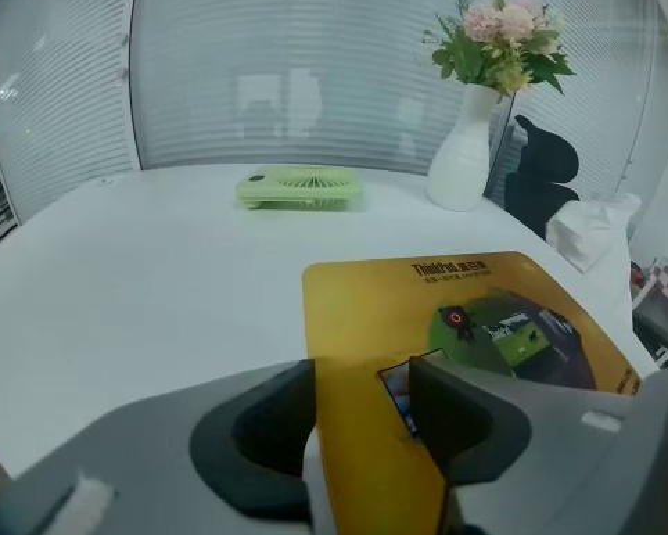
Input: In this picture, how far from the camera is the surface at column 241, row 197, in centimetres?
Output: It's about 24.4 cm away.
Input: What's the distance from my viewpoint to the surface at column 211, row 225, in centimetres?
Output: I'd estimate 22.9 cm.
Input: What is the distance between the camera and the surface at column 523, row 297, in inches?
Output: About 5.8 in from the camera.
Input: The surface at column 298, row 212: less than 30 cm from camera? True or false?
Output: true
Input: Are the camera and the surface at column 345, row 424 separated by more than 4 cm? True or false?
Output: true
